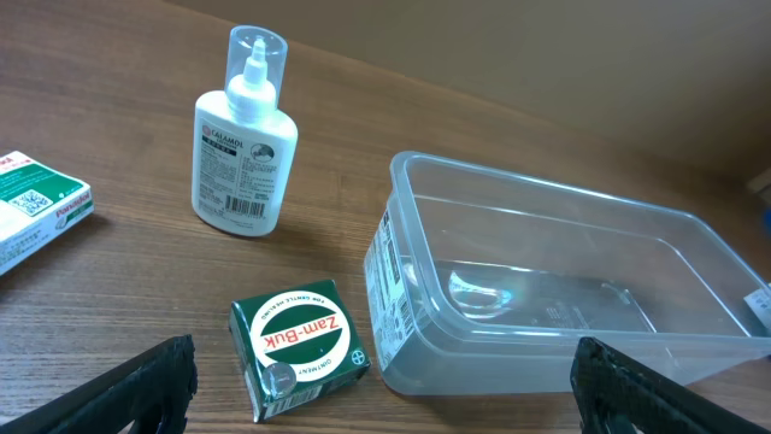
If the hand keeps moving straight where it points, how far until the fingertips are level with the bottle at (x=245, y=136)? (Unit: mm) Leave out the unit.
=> 152
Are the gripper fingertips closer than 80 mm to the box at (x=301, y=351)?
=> no
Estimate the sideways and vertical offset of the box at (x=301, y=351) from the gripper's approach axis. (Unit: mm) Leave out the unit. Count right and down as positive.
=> [-46, 86]
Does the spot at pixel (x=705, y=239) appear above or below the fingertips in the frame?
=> above
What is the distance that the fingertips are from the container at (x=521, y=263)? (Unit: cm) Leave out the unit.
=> 29.4
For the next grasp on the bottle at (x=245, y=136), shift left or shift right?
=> left
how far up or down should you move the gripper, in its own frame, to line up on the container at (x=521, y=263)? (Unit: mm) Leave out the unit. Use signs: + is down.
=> 124
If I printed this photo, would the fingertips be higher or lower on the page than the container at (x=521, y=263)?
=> lower
